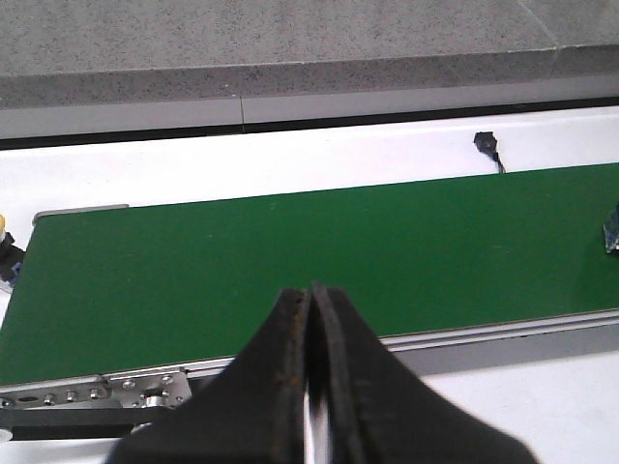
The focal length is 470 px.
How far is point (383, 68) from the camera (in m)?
0.541
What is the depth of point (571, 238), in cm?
39.1
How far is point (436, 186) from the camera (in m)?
0.432
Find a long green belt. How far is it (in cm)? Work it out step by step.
Location: (133, 287)
Edges: (11, 302), (600, 231)
Size in the image = √((600 - 11)² + (302 - 231)²) = 593 px
Physical size ≈ 46.3 cm
Distance from the camera = focal length · physical size / size in the image = 470 · 46.3 / 593 = 36.7 cm
